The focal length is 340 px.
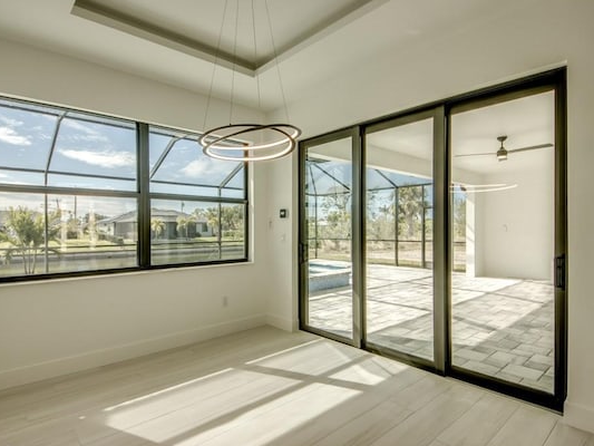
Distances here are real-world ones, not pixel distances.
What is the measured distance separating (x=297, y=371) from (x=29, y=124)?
11.1ft

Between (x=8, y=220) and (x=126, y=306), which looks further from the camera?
(x=126, y=306)

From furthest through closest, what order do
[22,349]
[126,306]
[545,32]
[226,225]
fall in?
[226,225] → [126,306] → [22,349] → [545,32]

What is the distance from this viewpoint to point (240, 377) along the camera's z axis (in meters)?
3.08

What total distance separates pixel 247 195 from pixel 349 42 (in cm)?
235

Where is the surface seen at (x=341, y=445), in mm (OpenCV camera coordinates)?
(276, 1382, 2110)

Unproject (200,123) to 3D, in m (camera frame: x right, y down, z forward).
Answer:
(-1.18, -1.21, 4.18)

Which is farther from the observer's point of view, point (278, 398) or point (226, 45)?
point (226, 45)

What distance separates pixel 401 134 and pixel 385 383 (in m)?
2.36

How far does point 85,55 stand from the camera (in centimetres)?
324

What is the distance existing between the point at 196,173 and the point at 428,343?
3.23 metres

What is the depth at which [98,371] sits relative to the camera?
10.6 feet

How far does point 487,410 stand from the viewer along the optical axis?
250 cm

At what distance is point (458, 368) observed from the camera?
302 centimetres

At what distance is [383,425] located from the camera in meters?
2.32

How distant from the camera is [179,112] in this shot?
13.2 feet

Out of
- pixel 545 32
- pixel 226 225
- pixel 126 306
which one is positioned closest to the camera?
pixel 545 32

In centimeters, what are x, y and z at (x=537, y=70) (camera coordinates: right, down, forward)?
(174, -110, 253)

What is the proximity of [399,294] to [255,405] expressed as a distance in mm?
1807

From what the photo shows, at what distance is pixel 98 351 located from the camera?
11.0 ft

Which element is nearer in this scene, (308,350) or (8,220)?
(8,220)

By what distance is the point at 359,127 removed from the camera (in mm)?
3802

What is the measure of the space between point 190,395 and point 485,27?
3770 millimetres
